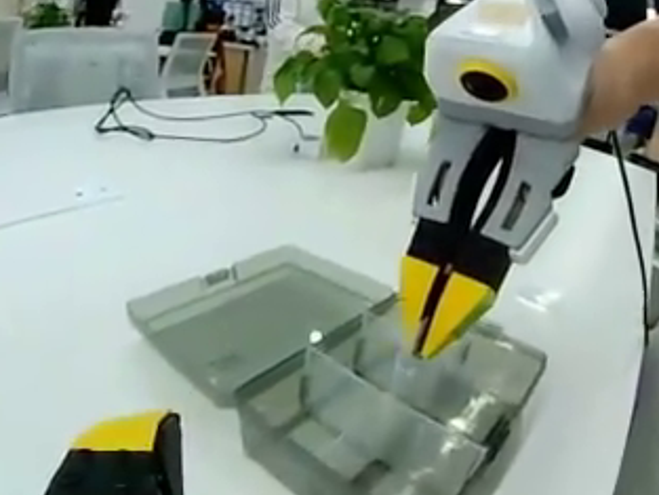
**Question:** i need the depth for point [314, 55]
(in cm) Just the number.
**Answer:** 70.3

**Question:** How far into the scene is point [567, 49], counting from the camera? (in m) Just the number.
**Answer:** 0.158

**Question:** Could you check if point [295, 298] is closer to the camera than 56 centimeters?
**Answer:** yes

